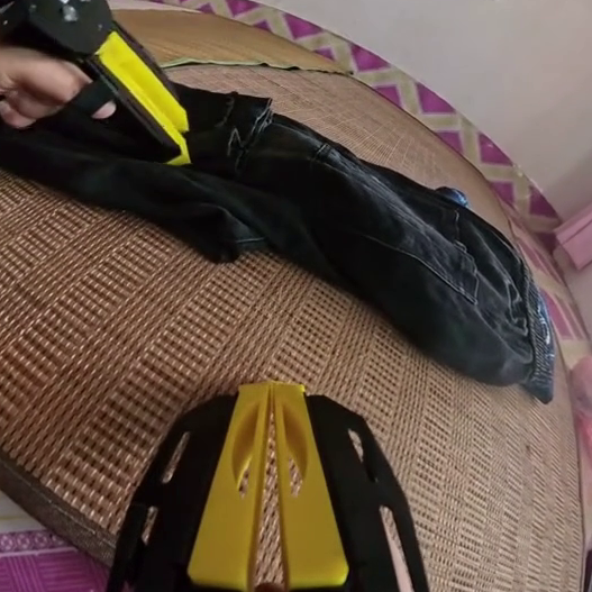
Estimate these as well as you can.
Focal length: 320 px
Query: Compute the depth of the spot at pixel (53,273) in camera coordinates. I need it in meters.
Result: 0.236
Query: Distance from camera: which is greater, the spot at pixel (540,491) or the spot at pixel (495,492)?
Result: spot at pixel (540,491)
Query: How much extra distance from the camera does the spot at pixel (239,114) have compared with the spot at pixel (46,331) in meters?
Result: 0.228
